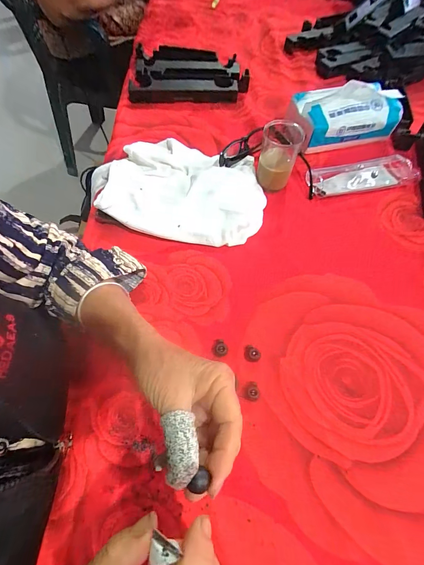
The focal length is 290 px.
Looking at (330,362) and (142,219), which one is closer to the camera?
(330,362)

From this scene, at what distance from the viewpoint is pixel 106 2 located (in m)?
0.708

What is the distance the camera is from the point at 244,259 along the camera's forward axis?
15.17 inches

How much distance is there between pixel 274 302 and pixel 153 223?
190mm

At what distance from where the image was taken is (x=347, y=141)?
0.484 m

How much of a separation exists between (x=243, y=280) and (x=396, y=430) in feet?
0.759

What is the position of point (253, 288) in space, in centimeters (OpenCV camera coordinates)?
(5.3, 1.0, 36.5)

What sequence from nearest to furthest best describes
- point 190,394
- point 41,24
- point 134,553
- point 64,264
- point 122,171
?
point 134,553
point 190,394
point 64,264
point 122,171
point 41,24

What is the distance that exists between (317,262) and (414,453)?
9.17 inches

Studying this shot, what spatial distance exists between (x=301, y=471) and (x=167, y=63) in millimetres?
680

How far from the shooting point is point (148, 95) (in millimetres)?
549

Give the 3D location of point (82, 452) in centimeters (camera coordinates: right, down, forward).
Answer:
(-12.3, 16.2, 25.7)

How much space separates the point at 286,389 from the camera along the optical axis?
0.302 metres

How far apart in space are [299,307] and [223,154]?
23.4cm

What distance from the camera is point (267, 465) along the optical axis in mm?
262

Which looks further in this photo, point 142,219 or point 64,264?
point 142,219

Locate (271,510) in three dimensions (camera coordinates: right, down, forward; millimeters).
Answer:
(53, 206, 241)

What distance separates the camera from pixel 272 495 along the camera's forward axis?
24.8cm

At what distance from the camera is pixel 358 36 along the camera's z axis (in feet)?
2.028

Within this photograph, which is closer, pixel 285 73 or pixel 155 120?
pixel 155 120

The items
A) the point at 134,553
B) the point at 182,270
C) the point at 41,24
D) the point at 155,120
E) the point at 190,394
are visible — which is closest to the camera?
the point at 134,553

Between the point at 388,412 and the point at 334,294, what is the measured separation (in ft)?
0.469

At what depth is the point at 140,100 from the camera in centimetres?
55.6
